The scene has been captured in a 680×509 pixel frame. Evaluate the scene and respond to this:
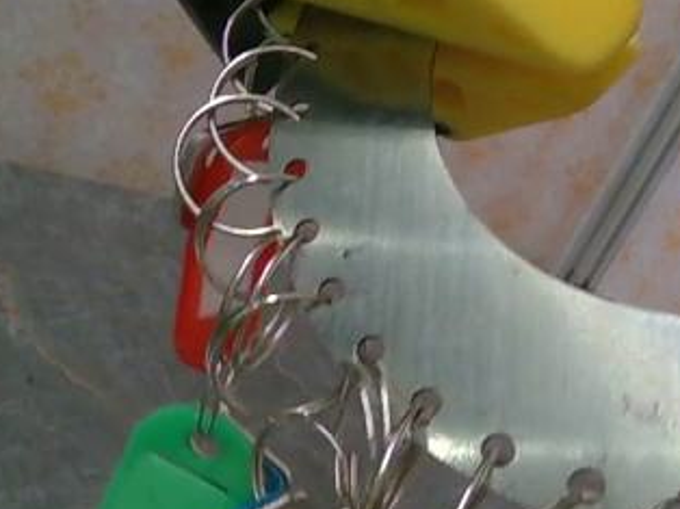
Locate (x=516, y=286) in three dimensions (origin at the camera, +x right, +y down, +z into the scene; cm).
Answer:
(2.2, 0.4, 10.6)

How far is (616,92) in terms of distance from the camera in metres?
0.817

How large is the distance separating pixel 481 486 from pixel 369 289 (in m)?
0.032

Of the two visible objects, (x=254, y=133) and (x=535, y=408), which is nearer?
(x=535, y=408)

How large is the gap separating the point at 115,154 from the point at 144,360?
0.936 feet

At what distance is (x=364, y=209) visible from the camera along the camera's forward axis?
122 mm

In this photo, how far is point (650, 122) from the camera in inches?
33.07

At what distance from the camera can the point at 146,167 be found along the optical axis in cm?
71.3

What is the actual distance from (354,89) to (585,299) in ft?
0.172

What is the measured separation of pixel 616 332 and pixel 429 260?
27 mm

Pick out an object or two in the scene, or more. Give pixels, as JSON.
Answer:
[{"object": "red tag", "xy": [191, 297]}, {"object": "green tag", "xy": [157, 507]}]

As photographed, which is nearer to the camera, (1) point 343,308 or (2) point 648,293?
(1) point 343,308

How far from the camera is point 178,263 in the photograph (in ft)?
1.855

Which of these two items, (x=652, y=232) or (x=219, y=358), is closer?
(x=219, y=358)

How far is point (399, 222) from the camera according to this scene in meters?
0.118

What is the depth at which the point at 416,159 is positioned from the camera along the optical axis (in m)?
0.122

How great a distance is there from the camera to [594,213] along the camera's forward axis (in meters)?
0.882

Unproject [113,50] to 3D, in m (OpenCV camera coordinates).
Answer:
(-0.164, -0.148, 0.659)
